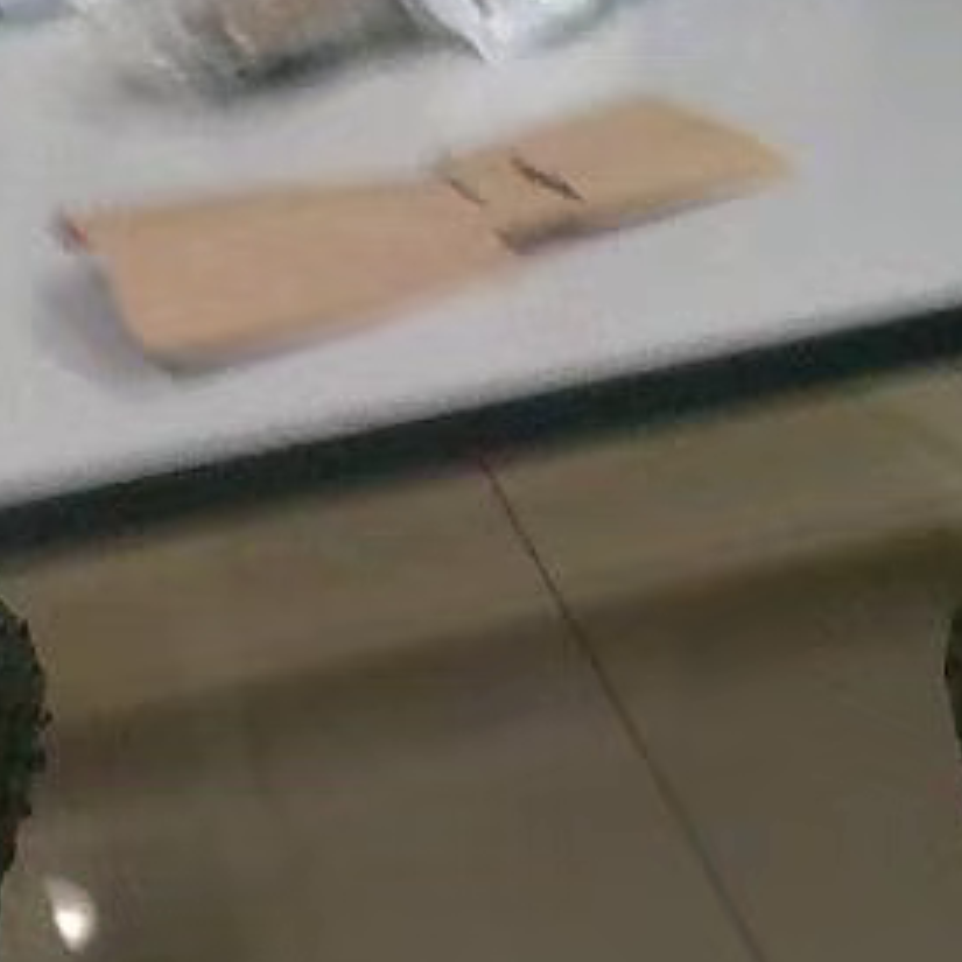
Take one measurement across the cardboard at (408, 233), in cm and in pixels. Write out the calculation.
Actual span ≈ 16.2 cm
Edge pixels: (113, 294), (775, 158)
Apparent span = √((775 − 113)² + (294 − 158)²) = 676 px
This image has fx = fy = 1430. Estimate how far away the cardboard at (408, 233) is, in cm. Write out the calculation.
Depth = focal length × actual span / apparent span = 1430 × 16.2 / 676 = 34.3 cm
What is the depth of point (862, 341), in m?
0.282
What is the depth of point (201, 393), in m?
0.284
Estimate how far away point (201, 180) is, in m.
0.376
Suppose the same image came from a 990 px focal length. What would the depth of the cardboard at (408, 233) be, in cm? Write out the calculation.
Depth = focal length × actual span / apparent span = 990 × 16.2 / 676 = 23.7 cm
